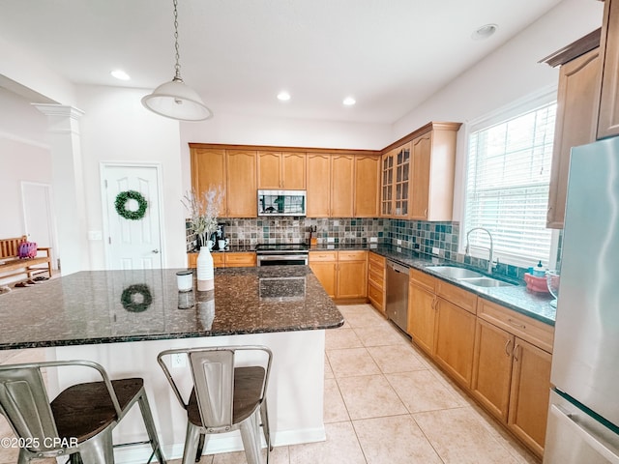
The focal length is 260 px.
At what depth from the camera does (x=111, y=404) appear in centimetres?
115

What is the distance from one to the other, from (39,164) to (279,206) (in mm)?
6096

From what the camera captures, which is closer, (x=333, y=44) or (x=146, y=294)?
(x=146, y=294)

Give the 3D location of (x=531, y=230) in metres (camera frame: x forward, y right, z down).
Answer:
(2.10, 1.81, -0.01)

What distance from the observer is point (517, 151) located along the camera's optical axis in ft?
7.36

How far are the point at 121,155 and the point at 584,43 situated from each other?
4.23 meters

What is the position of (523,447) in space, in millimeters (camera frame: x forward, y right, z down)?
(1644, 1363, 1369)

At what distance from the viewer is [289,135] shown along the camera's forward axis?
415 centimetres

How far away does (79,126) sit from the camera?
314cm

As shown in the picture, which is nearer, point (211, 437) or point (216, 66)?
point (211, 437)

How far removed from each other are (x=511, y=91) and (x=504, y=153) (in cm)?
52

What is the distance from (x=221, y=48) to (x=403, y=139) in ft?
7.75

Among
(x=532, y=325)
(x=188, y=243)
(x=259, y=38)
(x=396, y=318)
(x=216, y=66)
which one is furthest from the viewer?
(x=188, y=243)

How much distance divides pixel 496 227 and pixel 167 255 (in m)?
3.81

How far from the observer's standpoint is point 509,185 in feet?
7.66

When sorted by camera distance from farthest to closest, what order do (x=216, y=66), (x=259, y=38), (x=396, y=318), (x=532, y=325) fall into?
(x=396, y=318) > (x=216, y=66) > (x=259, y=38) > (x=532, y=325)

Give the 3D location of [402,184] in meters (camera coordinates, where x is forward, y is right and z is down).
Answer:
(3.51, 1.27, -0.65)

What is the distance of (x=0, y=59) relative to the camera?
2.25 m

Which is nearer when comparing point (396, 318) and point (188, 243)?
point (396, 318)

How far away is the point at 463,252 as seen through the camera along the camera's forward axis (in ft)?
9.25

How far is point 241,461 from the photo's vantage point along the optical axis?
5.02 ft

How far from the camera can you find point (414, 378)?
7.61ft

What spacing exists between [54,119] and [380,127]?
442 centimetres
